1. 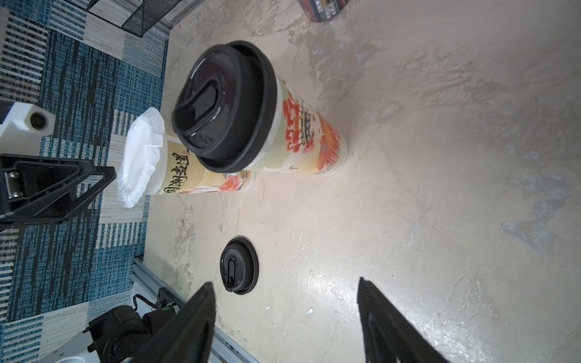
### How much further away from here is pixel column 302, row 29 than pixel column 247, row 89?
8.3 inches

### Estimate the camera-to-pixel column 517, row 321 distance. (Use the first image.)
6.7 inches

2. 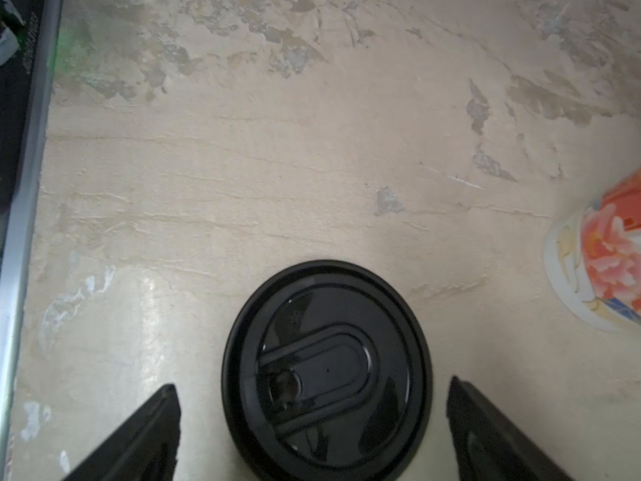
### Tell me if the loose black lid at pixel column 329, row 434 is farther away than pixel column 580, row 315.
no

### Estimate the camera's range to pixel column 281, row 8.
8.7 inches

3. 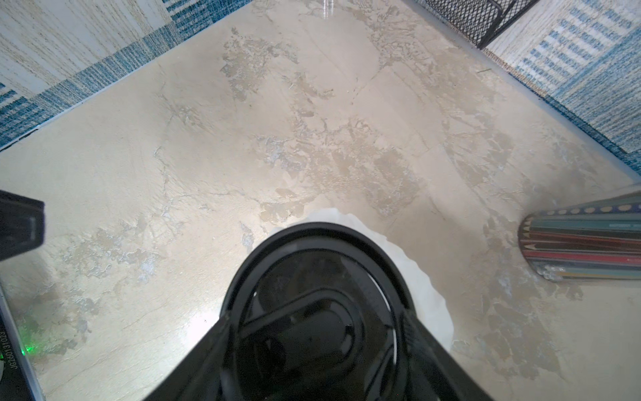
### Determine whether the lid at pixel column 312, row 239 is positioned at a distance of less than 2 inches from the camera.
no

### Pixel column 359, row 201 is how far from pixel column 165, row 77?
14.0 inches

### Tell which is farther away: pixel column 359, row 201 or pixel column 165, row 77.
pixel column 165, row 77

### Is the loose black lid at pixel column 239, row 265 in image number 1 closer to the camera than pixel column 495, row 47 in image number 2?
no

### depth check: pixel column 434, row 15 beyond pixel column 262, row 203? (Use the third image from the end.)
no

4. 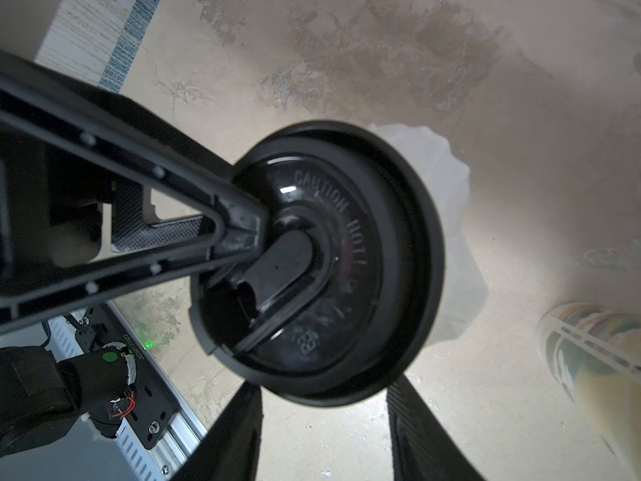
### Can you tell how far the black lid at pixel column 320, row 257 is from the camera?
3.3 inches

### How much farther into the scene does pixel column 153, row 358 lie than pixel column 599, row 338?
8.9 inches

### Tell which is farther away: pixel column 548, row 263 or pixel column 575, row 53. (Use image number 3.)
pixel column 575, row 53

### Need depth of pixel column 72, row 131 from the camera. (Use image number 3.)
13.1 inches

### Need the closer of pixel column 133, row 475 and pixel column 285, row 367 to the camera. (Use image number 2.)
pixel column 133, row 475

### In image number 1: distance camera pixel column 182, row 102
6.0 inches

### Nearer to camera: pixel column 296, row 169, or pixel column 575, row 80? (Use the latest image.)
pixel column 296, row 169

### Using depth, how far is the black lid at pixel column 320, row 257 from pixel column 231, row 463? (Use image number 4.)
2.1 inches

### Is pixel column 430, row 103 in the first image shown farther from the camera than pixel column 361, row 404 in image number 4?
no

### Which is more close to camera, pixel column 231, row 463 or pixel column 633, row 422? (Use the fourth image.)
pixel column 231, row 463

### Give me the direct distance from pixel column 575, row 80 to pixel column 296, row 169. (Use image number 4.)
10.1 inches

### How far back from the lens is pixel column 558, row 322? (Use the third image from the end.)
6.5 inches

